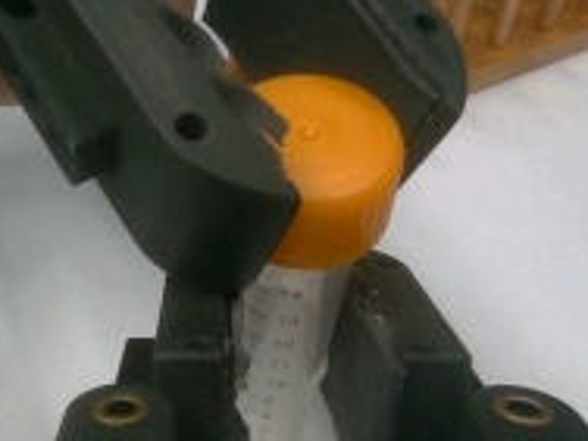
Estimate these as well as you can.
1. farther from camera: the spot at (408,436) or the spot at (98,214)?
the spot at (98,214)
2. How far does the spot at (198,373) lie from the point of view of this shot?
about 7.1 cm
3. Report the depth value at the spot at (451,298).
about 26.9 cm
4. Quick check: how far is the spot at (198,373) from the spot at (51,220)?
about 23.9 cm
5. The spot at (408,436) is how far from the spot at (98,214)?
about 23.9 cm
